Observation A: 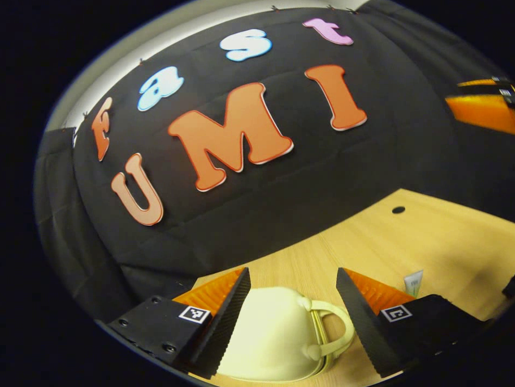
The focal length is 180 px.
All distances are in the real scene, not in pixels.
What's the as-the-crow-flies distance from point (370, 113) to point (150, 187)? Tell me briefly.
Roughly 84.3 centimetres.
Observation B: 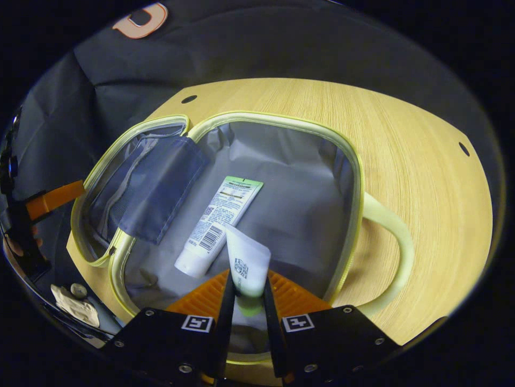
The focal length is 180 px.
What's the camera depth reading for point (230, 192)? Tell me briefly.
Somewhere near 20.4 centimetres.
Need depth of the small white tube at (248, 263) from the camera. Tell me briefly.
Estimated at 9.7 centimetres.
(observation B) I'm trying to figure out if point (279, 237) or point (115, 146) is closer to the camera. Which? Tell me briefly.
Point (279, 237), by the look of it.
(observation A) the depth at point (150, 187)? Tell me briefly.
56.3 centimetres from the camera.
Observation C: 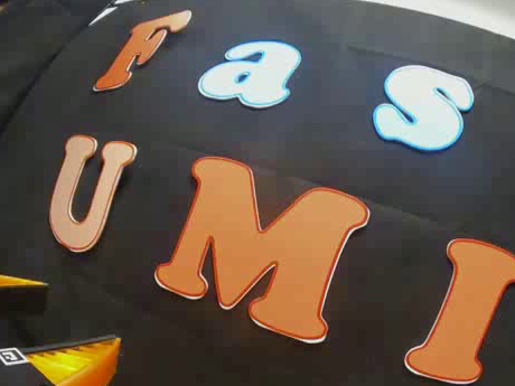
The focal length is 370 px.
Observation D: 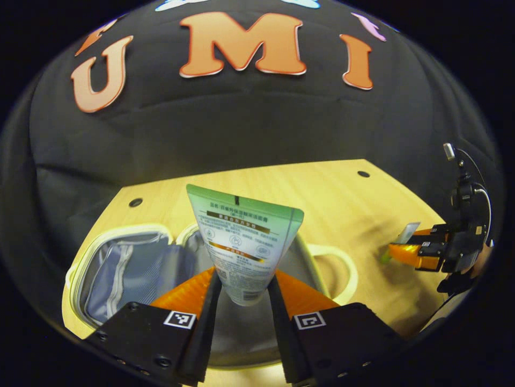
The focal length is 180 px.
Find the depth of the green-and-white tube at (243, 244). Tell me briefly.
About 7.9 centimetres from the camera.
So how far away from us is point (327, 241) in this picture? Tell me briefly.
Roughly 32.3 centimetres.
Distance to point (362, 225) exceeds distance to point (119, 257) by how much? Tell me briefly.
Around 11.7 centimetres deeper.
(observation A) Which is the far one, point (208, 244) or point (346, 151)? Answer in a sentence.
Point (208, 244) is deeper.
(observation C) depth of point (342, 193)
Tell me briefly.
Depth: 64.5 centimetres.
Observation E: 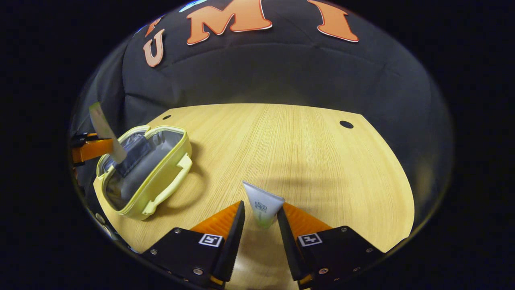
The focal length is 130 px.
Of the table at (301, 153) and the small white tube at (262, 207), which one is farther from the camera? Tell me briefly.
the table
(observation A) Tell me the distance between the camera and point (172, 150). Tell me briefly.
Somewhere near 53.3 centimetres.
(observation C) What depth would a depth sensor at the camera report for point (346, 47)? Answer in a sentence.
I'd estimate 79.1 centimetres.
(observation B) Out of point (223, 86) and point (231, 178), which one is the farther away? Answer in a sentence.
Point (223, 86) is more distant.
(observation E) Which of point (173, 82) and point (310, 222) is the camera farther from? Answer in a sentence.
It's point (173, 82).
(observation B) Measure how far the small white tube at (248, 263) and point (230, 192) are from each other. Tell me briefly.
About 12.1 centimetres, straight-line.
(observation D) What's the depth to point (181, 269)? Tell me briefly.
About 21.6 centimetres from the camera.
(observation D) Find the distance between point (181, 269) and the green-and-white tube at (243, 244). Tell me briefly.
approx 20.2 centimetres
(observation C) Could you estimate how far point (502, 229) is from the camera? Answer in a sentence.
That's 53.8 centimetres.
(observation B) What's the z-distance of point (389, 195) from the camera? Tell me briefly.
About 18.7 centimetres.
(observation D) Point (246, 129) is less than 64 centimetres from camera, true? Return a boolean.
True
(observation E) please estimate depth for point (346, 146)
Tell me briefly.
Roughly 28.8 centimetres from the viewpoint.
